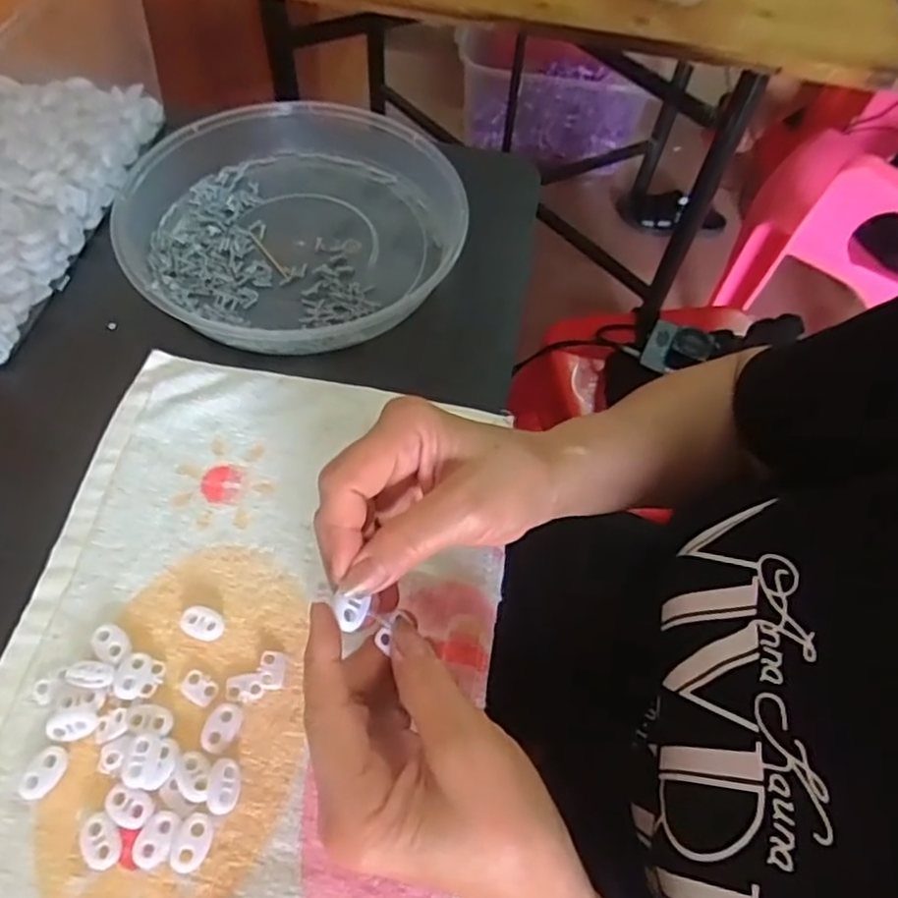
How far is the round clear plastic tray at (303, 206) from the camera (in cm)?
47.6
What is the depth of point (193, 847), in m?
0.287
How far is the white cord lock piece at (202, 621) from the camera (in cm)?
33.9
